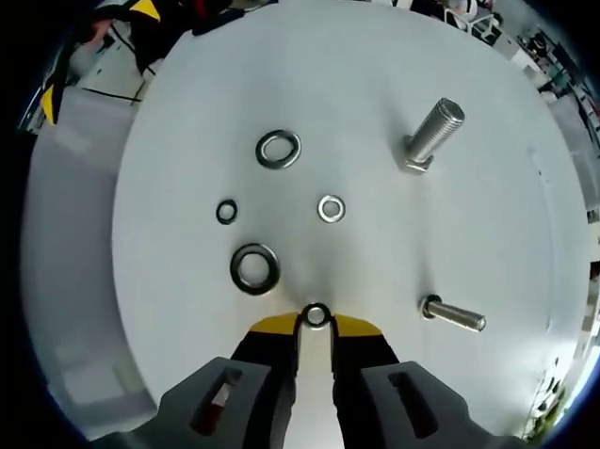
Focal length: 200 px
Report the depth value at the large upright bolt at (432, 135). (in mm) Approx. 92 mm
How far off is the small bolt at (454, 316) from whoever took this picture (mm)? Approx. 78 mm
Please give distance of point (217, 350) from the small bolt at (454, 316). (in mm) Approx. 162 mm
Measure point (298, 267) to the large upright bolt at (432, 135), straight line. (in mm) Approx. 121 mm
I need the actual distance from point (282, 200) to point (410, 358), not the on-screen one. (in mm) Approx. 153 mm
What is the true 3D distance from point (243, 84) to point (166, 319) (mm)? Approx. 232 mm
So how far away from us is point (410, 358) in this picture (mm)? Approx. 109 mm
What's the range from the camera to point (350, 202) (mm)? Approx. 132 mm
